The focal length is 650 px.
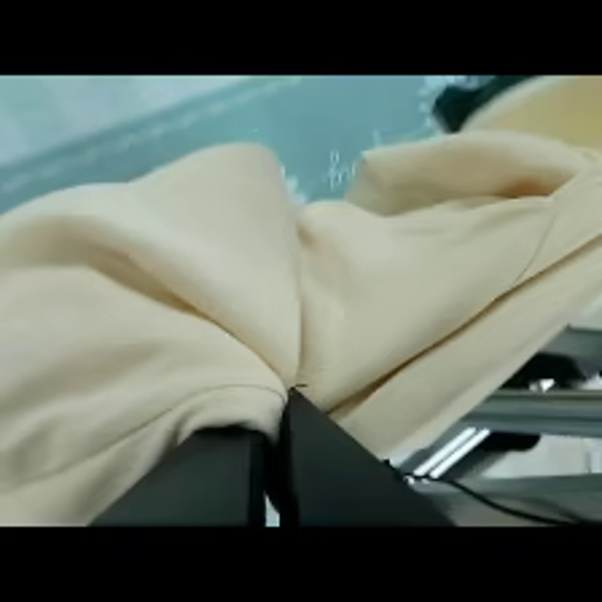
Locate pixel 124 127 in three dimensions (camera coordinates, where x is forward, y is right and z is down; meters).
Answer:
(0.580, -0.140, -0.165)

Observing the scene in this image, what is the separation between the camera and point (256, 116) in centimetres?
63.8

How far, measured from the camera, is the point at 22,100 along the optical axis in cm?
54.9

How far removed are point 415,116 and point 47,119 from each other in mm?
390

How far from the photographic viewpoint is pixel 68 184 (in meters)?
0.549

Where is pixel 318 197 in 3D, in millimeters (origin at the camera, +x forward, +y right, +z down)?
(649, 38, -115)

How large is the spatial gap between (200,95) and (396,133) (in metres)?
0.221

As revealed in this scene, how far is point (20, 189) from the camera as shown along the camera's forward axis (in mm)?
531

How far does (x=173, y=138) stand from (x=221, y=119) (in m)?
0.055

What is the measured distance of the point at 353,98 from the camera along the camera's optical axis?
0.689 meters

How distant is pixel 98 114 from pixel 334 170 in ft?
0.777

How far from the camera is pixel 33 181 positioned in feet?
1.763

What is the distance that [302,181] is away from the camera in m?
0.643

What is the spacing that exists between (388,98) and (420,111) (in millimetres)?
42

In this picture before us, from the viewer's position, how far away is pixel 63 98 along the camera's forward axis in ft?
1.849

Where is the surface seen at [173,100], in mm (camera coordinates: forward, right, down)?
(606, -101, -198)

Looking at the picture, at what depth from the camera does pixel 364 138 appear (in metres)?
0.685
